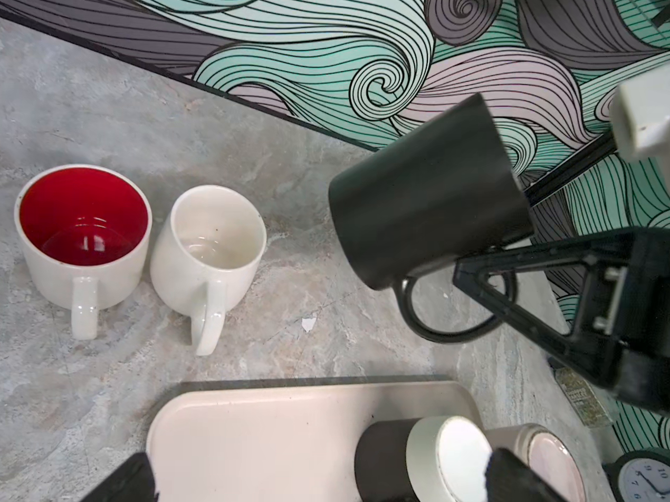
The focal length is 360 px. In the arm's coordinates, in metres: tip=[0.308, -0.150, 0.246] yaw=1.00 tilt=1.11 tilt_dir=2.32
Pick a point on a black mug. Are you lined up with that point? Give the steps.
Black mug: at (429, 204)
Spot straight below the gripper: (174, 501)
Error right in the image ≈ 0.068 m
Error up in the image ≈ 0.116 m
Image right, in the arm's axes = (cos(yaw), sin(yaw)) = (cos(1.00), sin(1.00)) = (0.540, 0.841)
Image up, in the arm's axes = (-sin(yaw), cos(yaw)) = (-0.841, 0.540)
Move = error right · image right + error up · image up = 0.068 · (0.540, 0.841) + 0.116 · (-0.841, 0.540) = (-0.061, 0.120) m
Target = tip + move = (0.308, -0.150) + (-0.061, 0.120) = (0.247, -0.030) m
Distance to move = √((-0.061)² + 0.120²) = 0.135 m
Lined up (within 0.02 m)? 0.135 ≥ 0.02, so no
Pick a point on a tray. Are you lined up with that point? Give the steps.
Tray: at (250, 454)
Spot straight below the gripper: (174, 501)
Error right in the image ≈ 0.057 m
Error up in the image ≈ 0.032 m
Image right, in the arm's axes = (cos(yaw), sin(yaw)) = (cos(1.00), sin(1.00)) = (0.540, 0.841)
Image up, in the arm's axes = (-sin(yaw), cos(yaw)) = (-0.841, 0.540)
Move = error right · image right + error up · image up = 0.057 · (0.540, 0.841) + 0.032 · (-0.841, 0.540) = (0.004, 0.065) m
Target = tip + move = (0.308, -0.150) + (0.004, 0.065) = (0.312, -0.085) m
Distance to move = √(0.004² + 0.065²) = 0.065 m
Lined up (within 0.02 m)? 0.065 ≥ 0.02, so no
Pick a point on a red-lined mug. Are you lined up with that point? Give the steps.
Red-lined mug: at (81, 210)
Spot straight below the gripper: (174, 501)
Error right in the image ≈ -0.120 m
Error up in the image ≈ 0.191 m
Image right, in the arm's axes = (cos(yaw), sin(yaw)) = (cos(1.00), sin(1.00)) = (0.540, 0.841)
Image up, in the arm's axes = (-sin(yaw), cos(yaw)) = (-0.841, 0.540)
Move = error right · image right + error up · image up = -0.120 · (0.540, 0.841) + 0.191 · (-0.841, 0.540) = (-0.225, 0.002) m
Target = tip + move = (0.308, -0.150) + (-0.225, 0.002) = (0.083, -0.148) m
Distance to move = √((-0.225)² + 0.002²) = 0.225 m
Lined up (within 0.02 m)? 0.225 ≥ 0.02, so no
